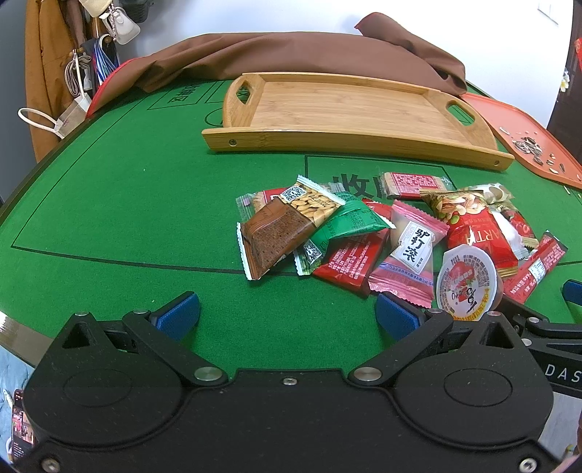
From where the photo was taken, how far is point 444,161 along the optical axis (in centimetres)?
27.4

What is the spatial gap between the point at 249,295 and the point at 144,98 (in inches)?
19.97

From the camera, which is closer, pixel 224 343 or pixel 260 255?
pixel 224 343

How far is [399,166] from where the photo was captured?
0.871ft

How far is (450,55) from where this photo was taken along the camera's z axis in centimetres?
51.7

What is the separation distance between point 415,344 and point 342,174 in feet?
0.657

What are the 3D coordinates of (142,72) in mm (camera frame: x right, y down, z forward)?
(-289, -308, 409)

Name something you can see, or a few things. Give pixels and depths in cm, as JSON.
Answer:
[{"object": "brown bar", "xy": [280, 233], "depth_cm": 16.6}, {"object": "pink candy packet", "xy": [411, 251], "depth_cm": 15.5}, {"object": "green packet", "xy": [346, 224], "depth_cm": 16.2}]

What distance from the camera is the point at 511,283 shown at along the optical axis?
0.478ft

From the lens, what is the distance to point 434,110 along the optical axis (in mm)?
381

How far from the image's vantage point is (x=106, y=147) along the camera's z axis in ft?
1.016

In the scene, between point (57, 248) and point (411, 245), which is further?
point (57, 248)

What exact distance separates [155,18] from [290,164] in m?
1.091

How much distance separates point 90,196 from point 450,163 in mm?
411

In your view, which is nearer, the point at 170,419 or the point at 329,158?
the point at 170,419

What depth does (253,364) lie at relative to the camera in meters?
0.132

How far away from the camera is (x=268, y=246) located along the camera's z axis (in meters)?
0.165

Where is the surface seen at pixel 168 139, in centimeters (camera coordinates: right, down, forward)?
(-15.5, -11.6, 31.1)
